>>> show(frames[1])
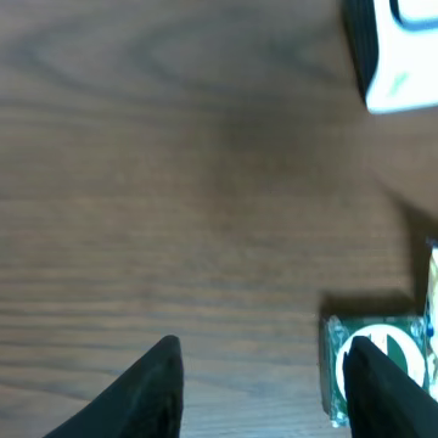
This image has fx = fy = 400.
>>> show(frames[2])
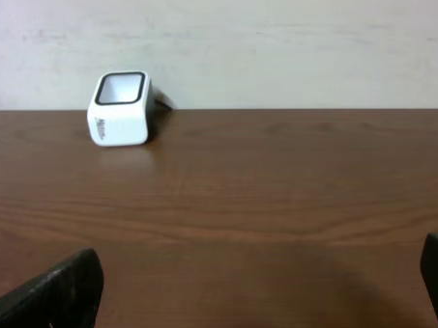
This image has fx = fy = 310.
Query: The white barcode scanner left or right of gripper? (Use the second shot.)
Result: Left.
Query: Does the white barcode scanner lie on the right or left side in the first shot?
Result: Right.
